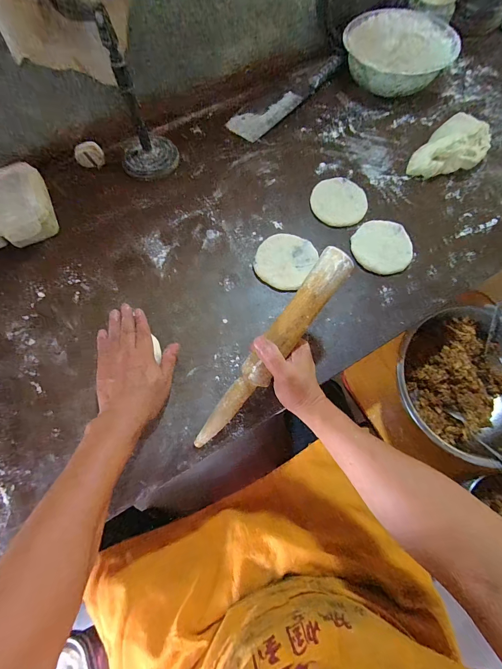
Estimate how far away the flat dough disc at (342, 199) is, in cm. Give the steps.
Opposite edges: (309, 202), (367, 202)
True size ~ 10.4 cm
Size in the image = 367 - 309 = 58 px
Focal length ~ 310 px
Distance = focal length * true size / size in the image = 310 * 10.4 / 58 = 55.6 cm
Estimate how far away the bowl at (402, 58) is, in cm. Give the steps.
Opposite edges: (343, 46), (460, 46)
True size ~ 24.5 cm
Size in the image = 460 - 343 = 117 px
Distance = focal length * true size / size in the image = 310 * 24.5 / 117 = 64.9 cm
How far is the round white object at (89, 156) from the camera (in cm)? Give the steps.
Opposite edges: (74, 155), (104, 155)
True size ~ 5.6 cm
Size in the image = 104 - 74 = 30 px
Distance = focal length * true size / size in the image = 310 * 5.6 / 30 = 57.9 cm
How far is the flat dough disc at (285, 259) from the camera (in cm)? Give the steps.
Opposite edges: (300, 237), (267, 285)
True size ~ 9.6 cm
Size in the image = sqrt((300 - 267)**2 + (285 - 237)**2) = 58 px
Distance = focal length * true size / size in the image = 310 * 9.6 / 58 = 51.3 cm
